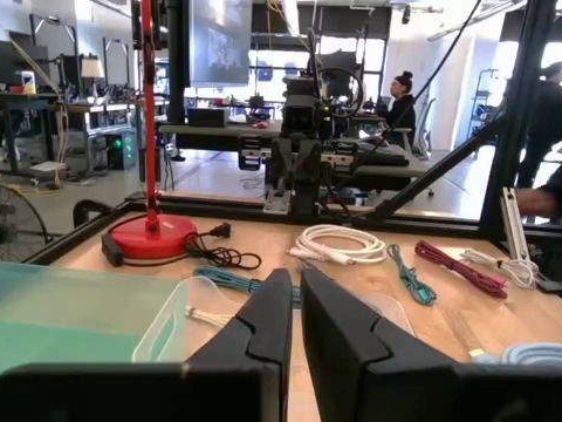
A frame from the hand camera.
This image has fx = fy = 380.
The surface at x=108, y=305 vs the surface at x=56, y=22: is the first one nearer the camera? Yes.
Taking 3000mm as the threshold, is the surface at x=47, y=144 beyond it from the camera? Yes.
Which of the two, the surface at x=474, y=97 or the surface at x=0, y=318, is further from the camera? The surface at x=474, y=97 is farther.
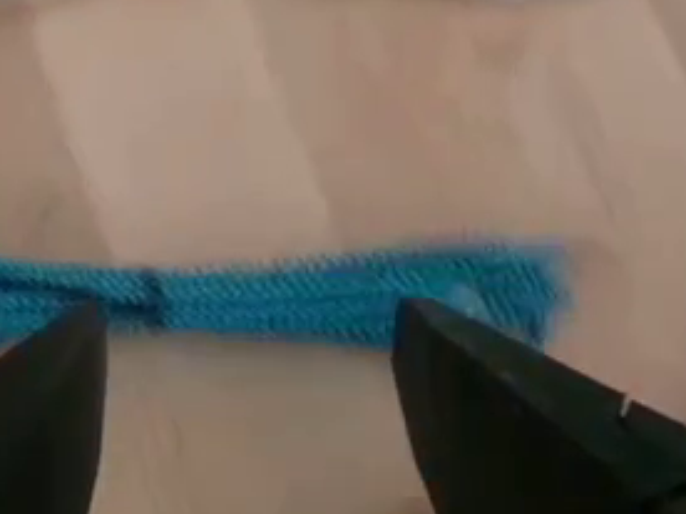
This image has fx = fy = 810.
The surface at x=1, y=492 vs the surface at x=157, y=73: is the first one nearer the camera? Yes.
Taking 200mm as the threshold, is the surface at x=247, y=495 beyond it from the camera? No.
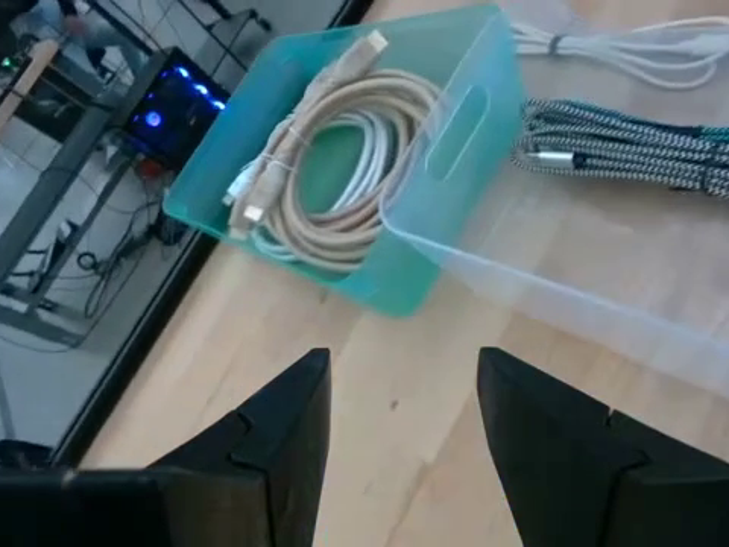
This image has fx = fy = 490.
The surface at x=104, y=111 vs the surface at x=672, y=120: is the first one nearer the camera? No.
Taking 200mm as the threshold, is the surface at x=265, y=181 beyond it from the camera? Yes.
